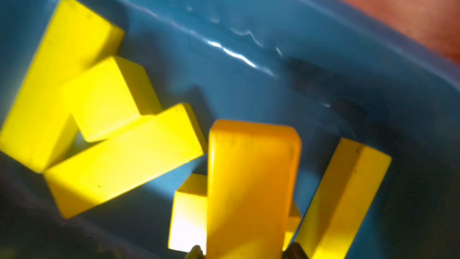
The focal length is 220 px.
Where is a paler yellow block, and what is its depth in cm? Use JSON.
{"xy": [82, 38], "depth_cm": 11.6}
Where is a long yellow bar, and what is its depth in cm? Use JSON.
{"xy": [187, 226], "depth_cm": 10.7}
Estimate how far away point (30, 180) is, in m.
0.139
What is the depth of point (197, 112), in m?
0.134
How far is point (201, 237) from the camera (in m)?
0.107
